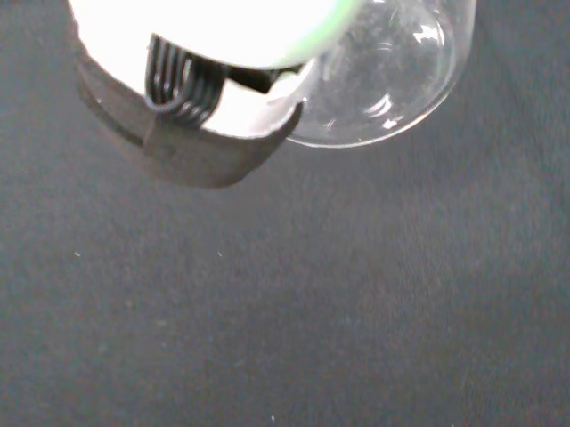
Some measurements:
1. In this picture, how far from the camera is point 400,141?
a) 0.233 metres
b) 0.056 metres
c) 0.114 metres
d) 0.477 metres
a) 0.233 metres
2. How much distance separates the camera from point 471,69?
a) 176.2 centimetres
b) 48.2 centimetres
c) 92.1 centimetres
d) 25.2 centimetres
d) 25.2 centimetres
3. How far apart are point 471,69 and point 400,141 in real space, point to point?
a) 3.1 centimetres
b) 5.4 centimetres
b) 5.4 centimetres
